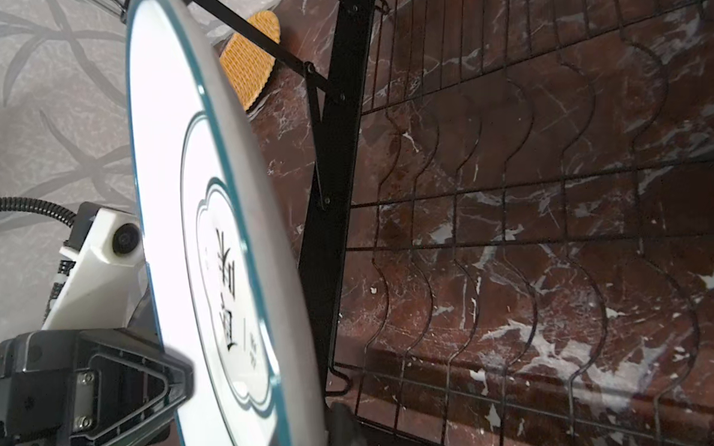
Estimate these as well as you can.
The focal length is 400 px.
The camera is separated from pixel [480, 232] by 321 mm.
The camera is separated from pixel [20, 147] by 596 mm.
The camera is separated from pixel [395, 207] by 377 mm.
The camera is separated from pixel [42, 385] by 210 mm.
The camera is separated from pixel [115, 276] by 251 mm.
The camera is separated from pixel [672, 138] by 260 mm.
